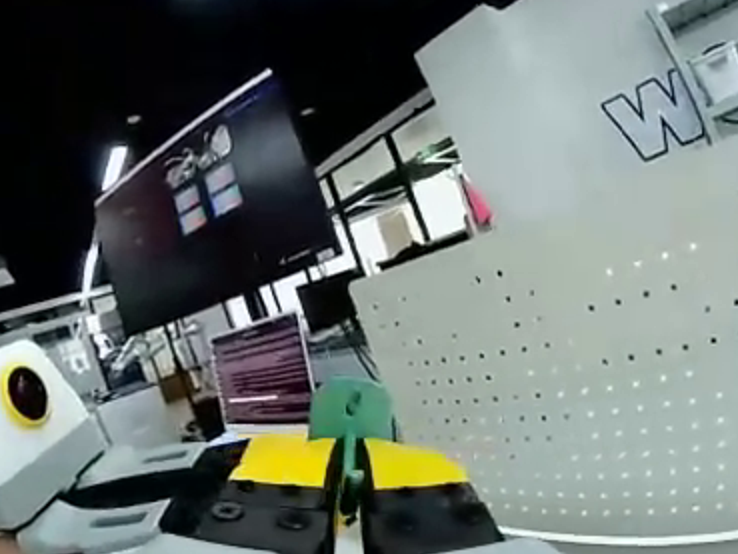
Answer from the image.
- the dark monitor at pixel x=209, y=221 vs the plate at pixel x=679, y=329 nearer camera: plate
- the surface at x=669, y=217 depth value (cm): 26
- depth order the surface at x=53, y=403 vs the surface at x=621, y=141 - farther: surface at x=621, y=141
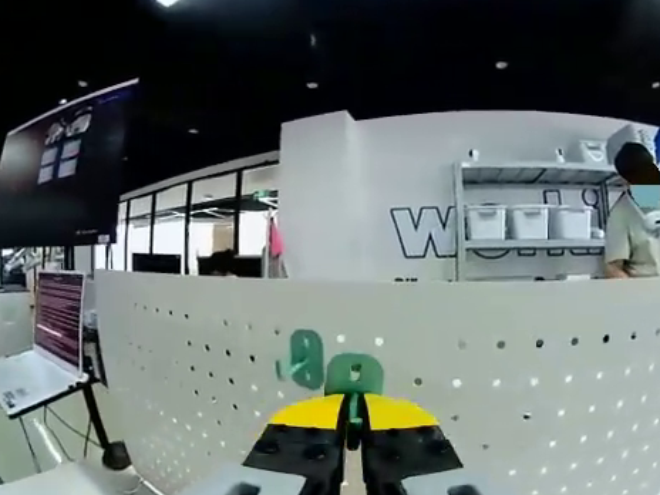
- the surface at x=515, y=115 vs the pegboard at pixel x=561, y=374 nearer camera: pegboard at pixel x=561, y=374
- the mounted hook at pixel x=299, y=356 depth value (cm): 20
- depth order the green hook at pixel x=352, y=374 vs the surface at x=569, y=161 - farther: surface at x=569, y=161
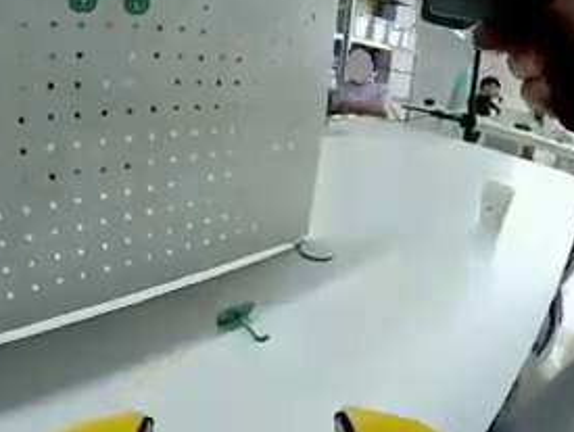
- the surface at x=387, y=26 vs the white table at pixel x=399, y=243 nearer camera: white table at pixel x=399, y=243
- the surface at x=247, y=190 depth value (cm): 52
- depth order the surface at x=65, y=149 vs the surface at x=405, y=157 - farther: surface at x=405, y=157
